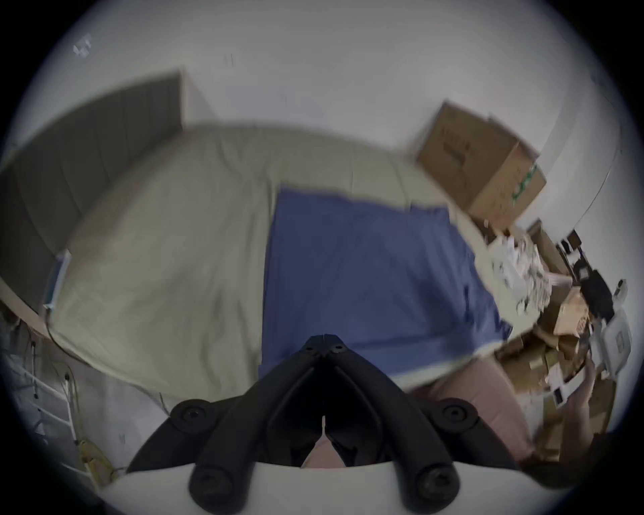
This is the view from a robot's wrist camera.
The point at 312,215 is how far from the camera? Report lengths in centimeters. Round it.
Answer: roughly 40 cm
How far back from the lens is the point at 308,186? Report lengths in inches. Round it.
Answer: roughly 18 in
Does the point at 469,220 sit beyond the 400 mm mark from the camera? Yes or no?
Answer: yes
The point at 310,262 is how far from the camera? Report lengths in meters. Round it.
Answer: roughly 0.33 m
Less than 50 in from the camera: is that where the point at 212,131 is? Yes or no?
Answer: yes
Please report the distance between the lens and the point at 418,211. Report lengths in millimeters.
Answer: roughly 540 mm
